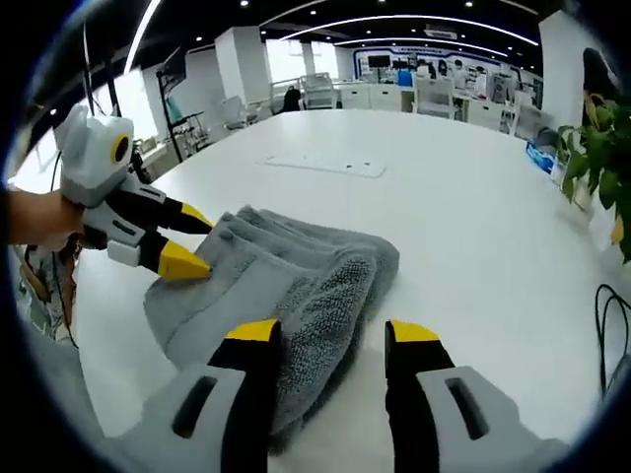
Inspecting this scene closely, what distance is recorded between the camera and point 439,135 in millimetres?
471

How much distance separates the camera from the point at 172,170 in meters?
0.59

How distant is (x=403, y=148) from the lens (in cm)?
40.4

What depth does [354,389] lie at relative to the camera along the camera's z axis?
11.3 cm

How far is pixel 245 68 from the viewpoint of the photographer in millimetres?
3078

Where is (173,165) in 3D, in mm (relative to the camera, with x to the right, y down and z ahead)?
(-1658, -708, 1734)

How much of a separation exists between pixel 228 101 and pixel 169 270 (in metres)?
3.72

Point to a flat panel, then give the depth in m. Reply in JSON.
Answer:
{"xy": [325, 166], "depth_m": 0.370}

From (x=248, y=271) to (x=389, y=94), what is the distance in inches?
101.35

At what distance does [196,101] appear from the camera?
130.19 inches

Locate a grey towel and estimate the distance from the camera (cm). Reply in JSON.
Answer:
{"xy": [286, 266], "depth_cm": 15.9}

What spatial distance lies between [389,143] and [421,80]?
7.496ft

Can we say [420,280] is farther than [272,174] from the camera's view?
No

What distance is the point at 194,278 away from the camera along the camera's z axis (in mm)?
161

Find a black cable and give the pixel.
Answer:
(603, 315)

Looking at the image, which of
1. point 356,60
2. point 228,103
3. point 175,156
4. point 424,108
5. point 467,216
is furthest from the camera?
point 356,60

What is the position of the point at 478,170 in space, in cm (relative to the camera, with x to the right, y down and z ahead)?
(29.2, -11.4, 31.1)

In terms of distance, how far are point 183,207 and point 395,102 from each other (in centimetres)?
253.4

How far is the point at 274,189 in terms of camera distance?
12.99 inches

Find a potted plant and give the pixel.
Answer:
[603, 148]

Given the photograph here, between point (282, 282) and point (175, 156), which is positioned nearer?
point (282, 282)
